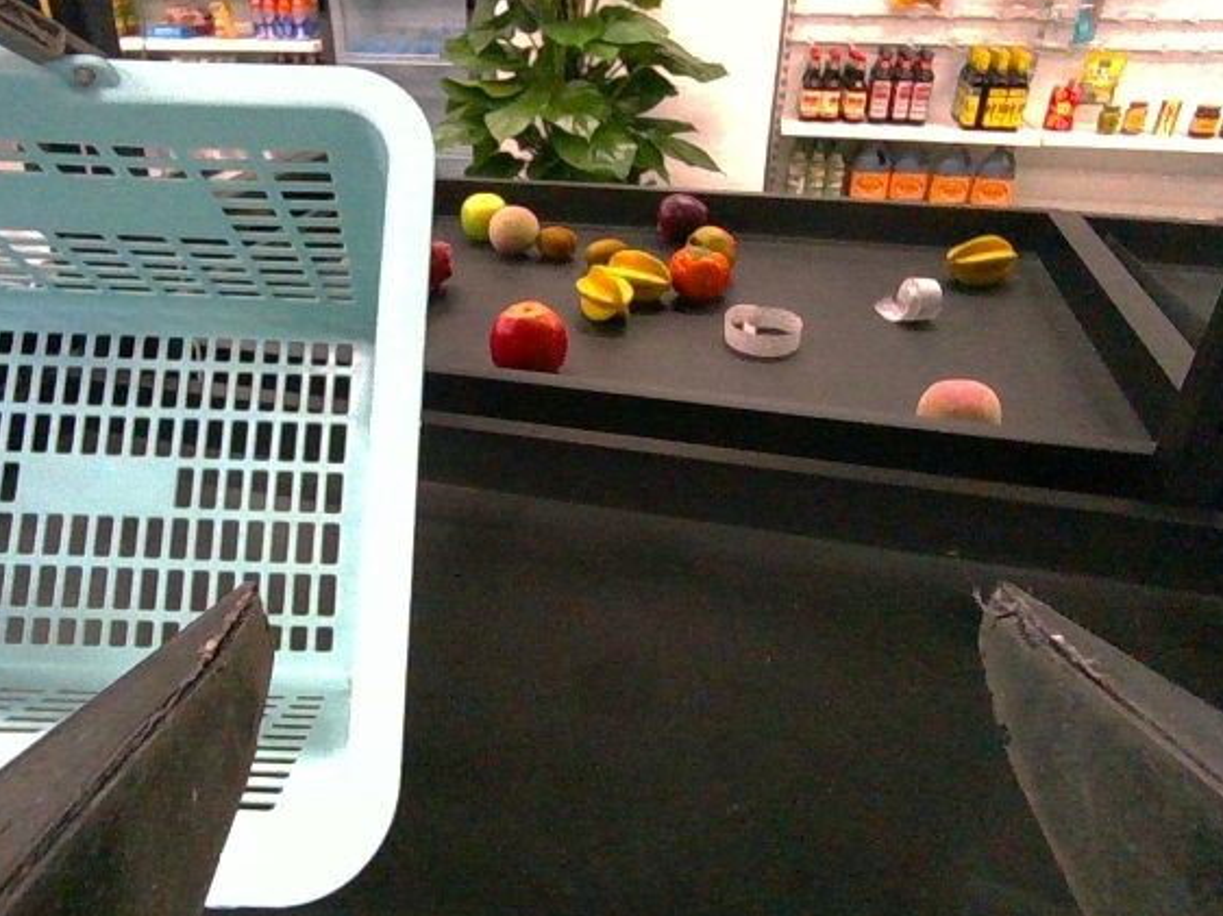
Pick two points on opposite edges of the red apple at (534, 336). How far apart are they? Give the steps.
True size ≈ 9.2 cm
Endpoints: (490, 336), (566, 336)
Apparent size = 566 − 490 = 76 px
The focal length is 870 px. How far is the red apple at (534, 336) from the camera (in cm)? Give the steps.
Distance = focal length × true size / apparent size = 870 × 9.2 / 76 = 105.3 cm
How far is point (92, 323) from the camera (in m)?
0.474
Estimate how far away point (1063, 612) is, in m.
0.670
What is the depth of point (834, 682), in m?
0.622
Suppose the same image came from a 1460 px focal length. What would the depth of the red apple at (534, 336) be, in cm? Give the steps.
Distance = focal length × true size / apparent size = 1460 × 9.2 / 76 = 176.7 cm
